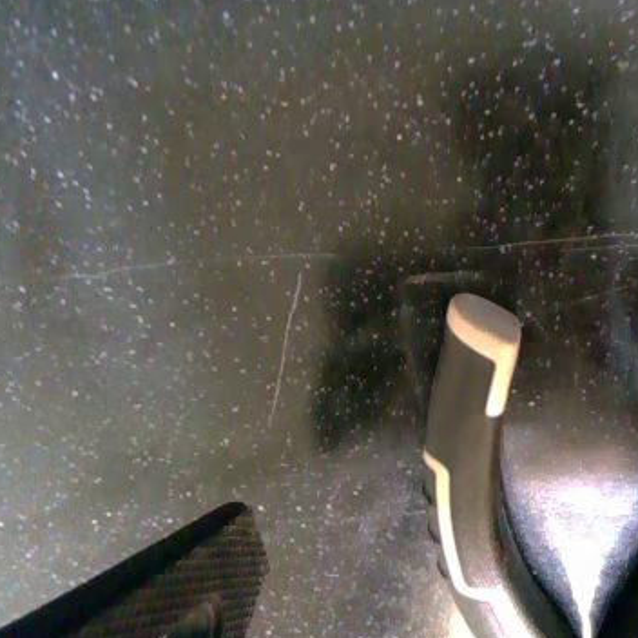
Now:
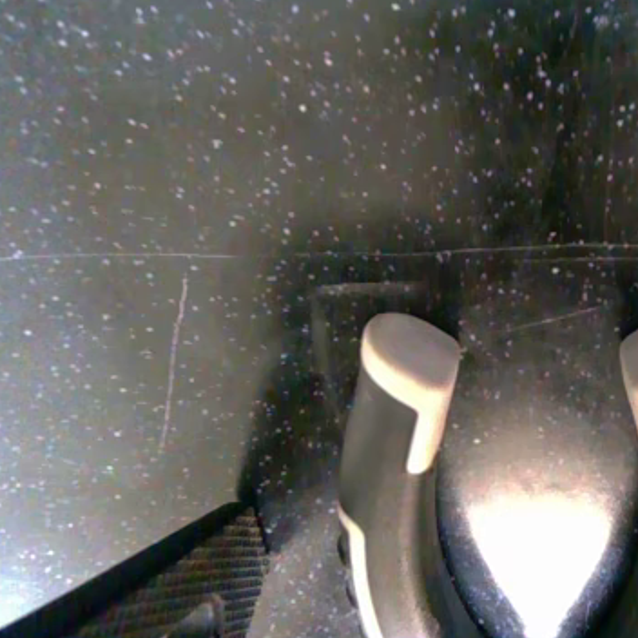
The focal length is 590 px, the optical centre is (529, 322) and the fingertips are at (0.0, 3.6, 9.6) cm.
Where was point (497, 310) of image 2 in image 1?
[548, 291]
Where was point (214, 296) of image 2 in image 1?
[322, 288]
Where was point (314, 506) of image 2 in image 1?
[394, 469]
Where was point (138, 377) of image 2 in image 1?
[256, 359]
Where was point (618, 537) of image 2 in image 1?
out of view
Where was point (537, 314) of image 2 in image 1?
[580, 293]
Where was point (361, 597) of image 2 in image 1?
[444, 531]
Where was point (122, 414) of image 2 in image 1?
[240, 391]
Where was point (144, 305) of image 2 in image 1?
[265, 298]
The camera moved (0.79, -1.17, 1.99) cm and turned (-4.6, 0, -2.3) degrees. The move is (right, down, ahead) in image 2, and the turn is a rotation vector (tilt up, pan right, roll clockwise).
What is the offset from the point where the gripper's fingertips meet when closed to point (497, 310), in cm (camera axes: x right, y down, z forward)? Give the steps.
Match in image 1: (548, 291)
Lens distortion: small
Without the rotation = (548, 291) rotated by (4.6, 0, 2.3) degrees = (550, 244)
Disparity in y = 244 - 310 = -66 px
Pixels from centre = 244 - 322 = -78 px
Depth = (focal length * move down - pixels from centre * move ahead) / disparity = (590 * (-1.17) - (-78) * 1.99) / (-66) = (-690.3 - (-155.22)) / (-66) = -535.08 / (-66) = 8.1 cm
Right of the camera = (x - centre x) * depth / focal length = (497 - 529) * 8.1 / 590 = -0.4 cm
Down from the camera = (y - centre y) * depth / focal length = (310 - 322) * 8.1 / 590 = -0.2 cm
From the fingertips = (right, down, depth) - fingertips = (-0.4, -0.2, 8.1) - (0.0, 3.6, 9.6) = (-0.4, -3.8, -1.5) cm
Is that point where the fingertips would close? no
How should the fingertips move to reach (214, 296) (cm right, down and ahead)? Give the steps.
Match in image 1: (322, 288)
Lens distortion: small
Without the rotation = (322, 288) rotated by (4.6, 0, 2.3) degrees = (323, 232)
Disparity in x = 323 - 214 = 109 px
Pixels from centre = 323 - 529 = -206 px
Depth = (focal length * move right - pixels from centre * move ahead) / disparity = (590 * 0.79 - (-206) * 1.99) / 109 = (466.1 - (-409.94)) / 109 = 876.04 / 109 = 8.0 cm
Right of the camera = (x - centre x) * depth / focal length = (214 - 529) * 8.0 / 590 = -4.3 cm
Down from the camera = (y - centre y) * depth / focal length = (296 - 322) * 8.0 / 590 = -0.4 cm
From the fingertips = (right, down, depth) - fingertips = (-4.3, -0.4, 8.0) - (0.0, 3.6, 9.6) = (-4.3, -4.0, -1.6) cm
Is that point where the fingertips would close? no
